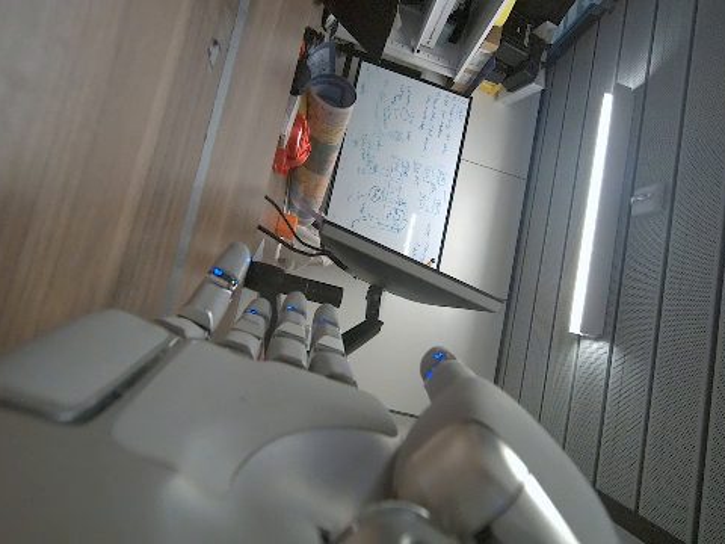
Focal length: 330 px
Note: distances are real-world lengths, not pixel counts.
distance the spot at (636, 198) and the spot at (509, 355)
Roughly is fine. 107 cm
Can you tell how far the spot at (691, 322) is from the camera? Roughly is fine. 126 cm
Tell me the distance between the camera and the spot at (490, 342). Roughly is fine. 233 cm
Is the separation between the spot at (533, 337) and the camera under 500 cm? Yes
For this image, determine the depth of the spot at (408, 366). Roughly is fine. 223 cm
